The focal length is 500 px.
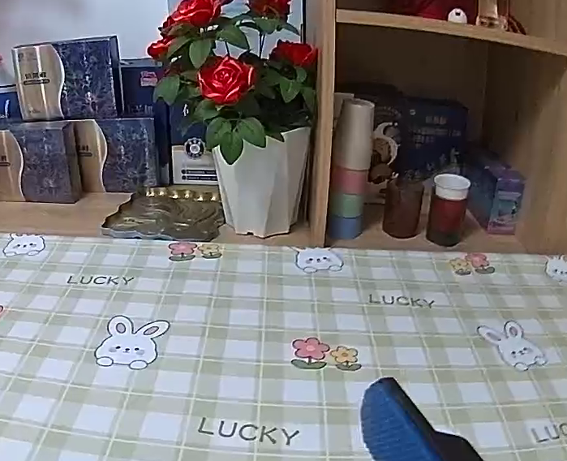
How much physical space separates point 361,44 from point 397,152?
0.237m

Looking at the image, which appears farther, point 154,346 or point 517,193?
point 517,193

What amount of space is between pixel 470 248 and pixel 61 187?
0.802m

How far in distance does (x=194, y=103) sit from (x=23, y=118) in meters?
0.443

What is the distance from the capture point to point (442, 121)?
3.343 feet

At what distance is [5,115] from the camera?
0.976m

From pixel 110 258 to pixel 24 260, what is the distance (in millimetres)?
137

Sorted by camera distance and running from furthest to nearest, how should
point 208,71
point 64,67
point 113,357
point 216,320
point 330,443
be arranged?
1. point 64,67
2. point 208,71
3. point 216,320
4. point 113,357
5. point 330,443

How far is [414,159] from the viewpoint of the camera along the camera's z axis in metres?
1.042

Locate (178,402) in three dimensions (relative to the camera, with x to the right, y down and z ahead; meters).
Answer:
(-0.099, 0.170, 0.466)

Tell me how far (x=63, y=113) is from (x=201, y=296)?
0.539m

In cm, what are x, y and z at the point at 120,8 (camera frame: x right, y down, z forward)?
(-33.6, -49.5, 98.5)

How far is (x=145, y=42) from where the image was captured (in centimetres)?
101.9

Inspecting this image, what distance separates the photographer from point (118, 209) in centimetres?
93.4

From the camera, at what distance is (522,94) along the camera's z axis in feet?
2.867

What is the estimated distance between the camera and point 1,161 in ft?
3.007

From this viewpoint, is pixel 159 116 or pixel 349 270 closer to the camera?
pixel 349 270

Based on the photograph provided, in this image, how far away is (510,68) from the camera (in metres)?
0.909

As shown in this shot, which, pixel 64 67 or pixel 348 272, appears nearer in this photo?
pixel 348 272

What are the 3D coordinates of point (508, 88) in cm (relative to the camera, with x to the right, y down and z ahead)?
(47.5, -28.4, 93.0)

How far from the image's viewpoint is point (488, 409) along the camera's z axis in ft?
1.581

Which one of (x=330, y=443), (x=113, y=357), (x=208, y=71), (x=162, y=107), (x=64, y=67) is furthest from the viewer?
(x=162, y=107)

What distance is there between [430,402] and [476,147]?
0.715 metres
